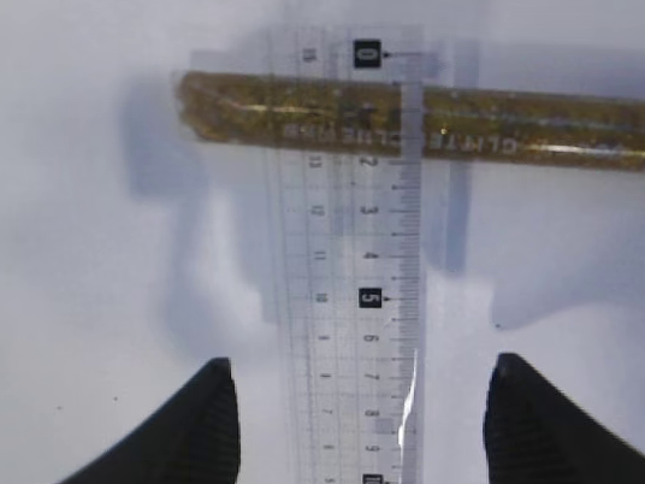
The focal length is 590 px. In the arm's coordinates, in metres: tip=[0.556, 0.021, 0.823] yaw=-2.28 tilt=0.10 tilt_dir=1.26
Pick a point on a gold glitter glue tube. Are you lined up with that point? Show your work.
Gold glitter glue tube: pixel (422, 122)
Going straight down, the gripper lands at: (364, 320)
Gap right in the image ≈ 0.011 m
Gap up in the image ≈ 0.047 m
Image right, in the arm's axes = (cos(yaw), sin(yaw)) = (cos(-2.28), sin(-2.28)) = (-0.651, -0.759)
Image up, in the arm's axes = (-sin(yaw), cos(yaw)) = (0.759, -0.651)
Move = gap right × image right + gap up × image up = 0.011 × (-0.651, -0.759) + 0.047 × (0.759, -0.651) = (0.029, -0.039) m
New position = tip + move = (0.556, 0.021) + (0.029, -0.039) = (0.585, -0.018) m
Length of the move = √(0.029² + (-0.039)²) = 0.049 m
Lined up (within 0.02 m)? 0.049 ≥ 0.02, so no
